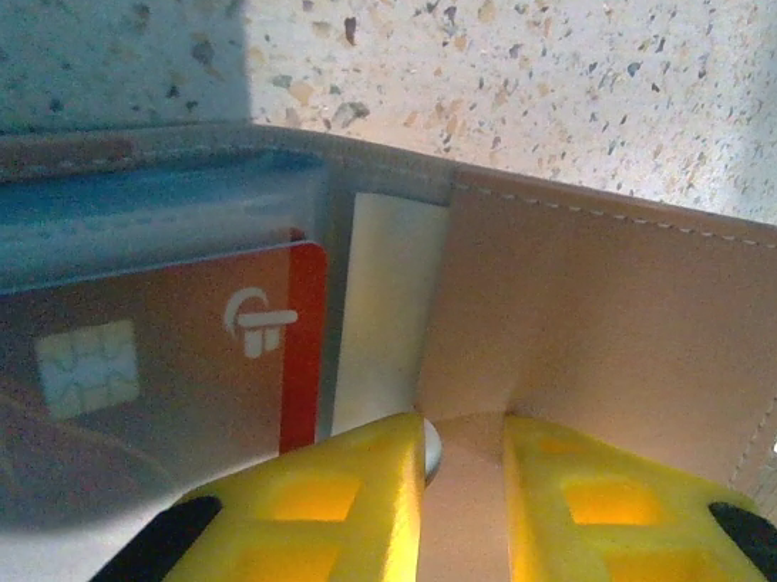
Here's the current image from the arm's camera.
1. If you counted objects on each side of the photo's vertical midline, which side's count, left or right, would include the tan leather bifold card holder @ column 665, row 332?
right
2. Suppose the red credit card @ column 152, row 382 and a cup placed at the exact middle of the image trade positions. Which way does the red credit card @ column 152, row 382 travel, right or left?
right
